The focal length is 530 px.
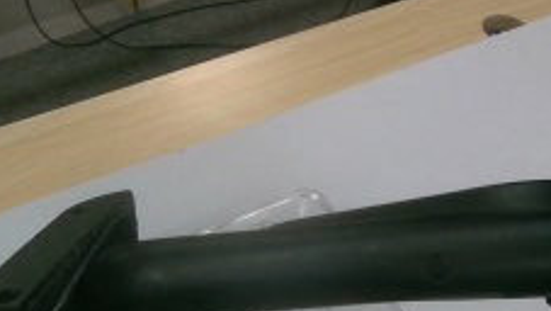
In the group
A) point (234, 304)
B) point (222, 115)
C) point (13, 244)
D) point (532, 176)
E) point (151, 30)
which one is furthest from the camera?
point (151, 30)

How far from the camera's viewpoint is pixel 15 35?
1547 millimetres

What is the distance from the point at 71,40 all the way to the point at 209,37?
0.396 meters

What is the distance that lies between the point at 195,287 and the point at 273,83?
396 mm

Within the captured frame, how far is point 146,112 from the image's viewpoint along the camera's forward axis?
0.433 metres

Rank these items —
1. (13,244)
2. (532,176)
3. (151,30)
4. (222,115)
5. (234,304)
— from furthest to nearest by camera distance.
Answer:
(151,30) > (222,115) > (532,176) > (13,244) > (234,304)

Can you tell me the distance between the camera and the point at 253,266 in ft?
0.242

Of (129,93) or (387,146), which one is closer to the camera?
(387,146)

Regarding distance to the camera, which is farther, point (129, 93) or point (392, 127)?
point (129, 93)

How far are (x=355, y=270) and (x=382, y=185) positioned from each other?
30.2cm

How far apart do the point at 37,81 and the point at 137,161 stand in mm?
1189

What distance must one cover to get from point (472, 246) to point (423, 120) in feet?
1.156

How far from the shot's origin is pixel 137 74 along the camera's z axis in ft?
4.873

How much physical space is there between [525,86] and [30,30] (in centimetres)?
148.5

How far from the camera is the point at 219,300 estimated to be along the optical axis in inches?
2.92

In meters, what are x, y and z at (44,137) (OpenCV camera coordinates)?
(-0.178, -0.014, 0.412)

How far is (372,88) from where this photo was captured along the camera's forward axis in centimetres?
42.9

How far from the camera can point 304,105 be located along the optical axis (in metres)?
0.413

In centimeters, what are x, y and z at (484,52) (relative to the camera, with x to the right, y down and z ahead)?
(18.6, -9.2, 46.7)

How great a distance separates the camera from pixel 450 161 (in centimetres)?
38.4

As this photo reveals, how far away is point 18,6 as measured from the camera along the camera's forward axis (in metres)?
1.624

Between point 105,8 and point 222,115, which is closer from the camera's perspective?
point 222,115

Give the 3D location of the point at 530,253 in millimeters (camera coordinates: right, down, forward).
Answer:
(35, 13, 70)
